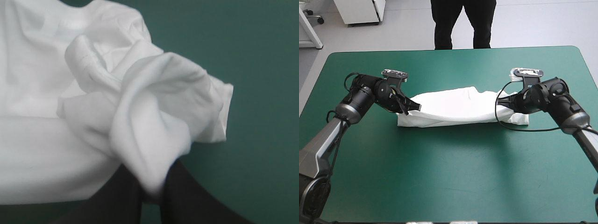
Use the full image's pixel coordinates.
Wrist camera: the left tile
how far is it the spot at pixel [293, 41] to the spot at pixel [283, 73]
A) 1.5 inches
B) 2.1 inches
A
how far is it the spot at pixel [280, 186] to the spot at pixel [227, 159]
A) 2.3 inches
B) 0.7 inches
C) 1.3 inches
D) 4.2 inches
A
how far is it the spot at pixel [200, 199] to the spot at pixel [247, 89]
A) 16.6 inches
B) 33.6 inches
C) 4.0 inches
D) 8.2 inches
D
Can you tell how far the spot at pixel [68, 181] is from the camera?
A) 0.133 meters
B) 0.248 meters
A
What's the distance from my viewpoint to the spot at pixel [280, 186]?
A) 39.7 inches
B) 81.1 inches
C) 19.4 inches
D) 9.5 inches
D
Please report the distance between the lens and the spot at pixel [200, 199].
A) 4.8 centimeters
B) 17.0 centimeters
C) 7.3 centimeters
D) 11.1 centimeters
C
